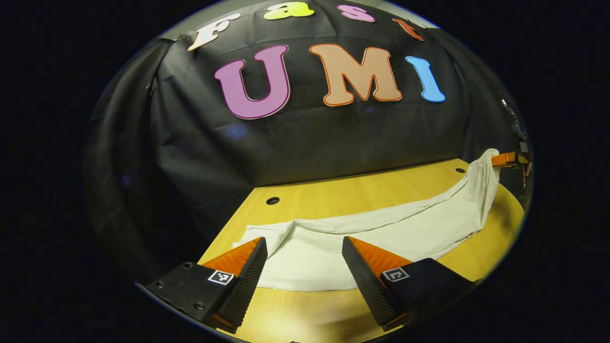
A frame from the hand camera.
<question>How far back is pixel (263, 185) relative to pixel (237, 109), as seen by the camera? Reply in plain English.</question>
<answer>Depth-wise, pixel (263, 185) exceeds pixel (237, 109) by 178 mm.</answer>
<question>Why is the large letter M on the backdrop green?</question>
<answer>It is brown, not green.</answer>
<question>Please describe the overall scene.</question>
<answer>A wide, circular view shows a light wooden table with a pale cloth spread across it, one end of which is raised at the right. Two black and orange gripper fingers extend into view from the bottom. Behind the table hangs a dark backdrop decorated with colorful letters.</answer>
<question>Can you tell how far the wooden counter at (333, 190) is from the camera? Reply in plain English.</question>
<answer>The wooden counter at (333, 190) has a depth from the camera of 525 mm.</answer>
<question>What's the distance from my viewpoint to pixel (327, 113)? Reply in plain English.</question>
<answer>Measured from the camera, pixel (327, 113) is 474 mm away.</answer>
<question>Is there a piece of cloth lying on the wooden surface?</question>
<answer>Yes, a pale cloth is lying on the wooden surface.</answer>
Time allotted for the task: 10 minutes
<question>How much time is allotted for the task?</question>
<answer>10 minutes.</answer>
